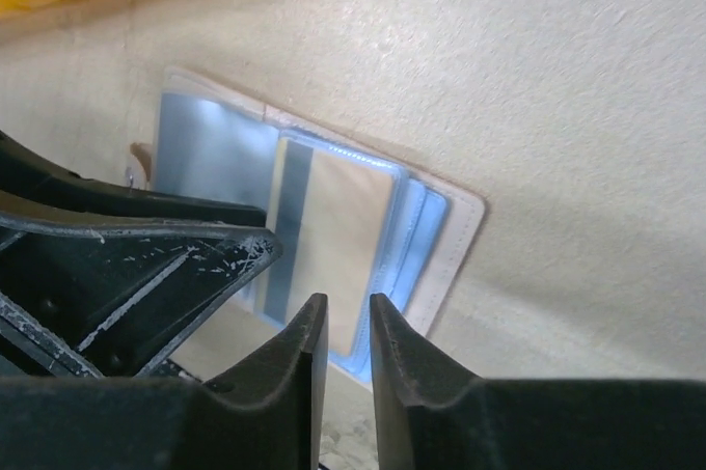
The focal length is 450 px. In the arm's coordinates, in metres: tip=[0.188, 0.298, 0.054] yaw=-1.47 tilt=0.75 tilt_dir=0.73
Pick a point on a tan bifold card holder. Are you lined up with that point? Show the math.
Tan bifold card holder: at (373, 223)
Where the gripper would land, going straight down: (403, 263)
Gap right in the image: about -0.014 m
Gap up in the image: about 0.015 m
Image right, in the arm's axes = (cos(yaw), sin(yaw)) = (cos(-1.47), sin(-1.47)) = (0.101, -0.995)
Image up, in the arm's axes = (-sin(yaw), cos(yaw)) = (0.995, 0.101)
Move = gap right * image right + gap up * image up = -0.014 * (0.101, -0.995) + 0.015 * (0.995, 0.101) = (0.014, 0.015) m
Goal = tip + move = (0.188, 0.298) + (0.014, 0.015) = (0.202, 0.313) m
Distance to move = sqrt(0.014^2 + 0.015^2) = 0.021 m
Lined up (within 0.02 m)? 0.021 >= 0.02, so no
